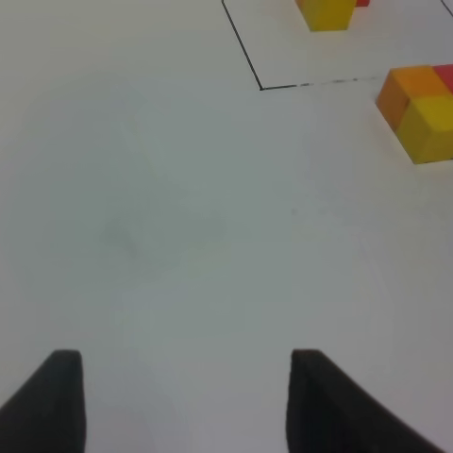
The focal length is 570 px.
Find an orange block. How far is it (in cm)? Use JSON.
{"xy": [407, 84], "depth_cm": 50.5}
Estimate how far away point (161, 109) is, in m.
0.53
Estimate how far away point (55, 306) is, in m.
0.40
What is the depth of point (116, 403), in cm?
35.7
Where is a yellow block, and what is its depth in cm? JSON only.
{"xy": [436, 127], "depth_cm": 47.2}
